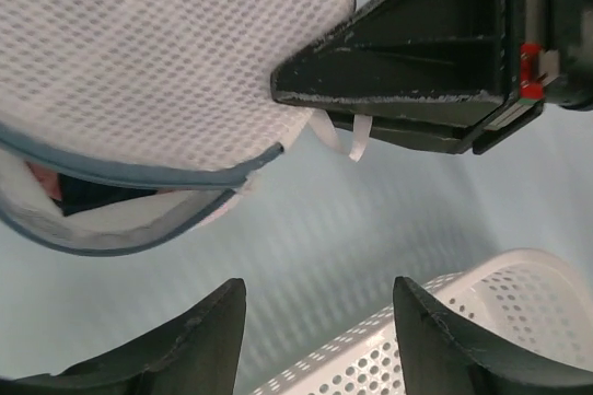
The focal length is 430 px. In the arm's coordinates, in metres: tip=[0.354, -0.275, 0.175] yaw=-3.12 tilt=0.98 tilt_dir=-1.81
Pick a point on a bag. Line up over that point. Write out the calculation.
Bag: pixel (120, 81)
Where the gripper would land: (238, 269)
Gap right in the picture ≈ -0.065 m
Gap up in the picture ≈ 0.066 m
Picture right, in the arm's axes = (cos(yaw), sin(yaw)) = (cos(-3.12), sin(-3.12)) = (-1.000, -0.022)
Picture up, in the arm's axes = (-sin(yaw), cos(yaw)) = (0.022, -1.000)
Move = gap right * picture right + gap up * picture up = -0.065 * (-1.000, -0.022) + 0.066 * (0.022, -1.000) = (0.066, -0.065) m
New position = tip + move = (0.354, -0.275) + (0.066, -0.065) = (0.420, -0.340) m
Length of the move = sqrt(0.066^2 + (-0.065)^2) = 0.093 m
Lined up to begin with (within 0.02 m)? 0.093 >= 0.02, so no
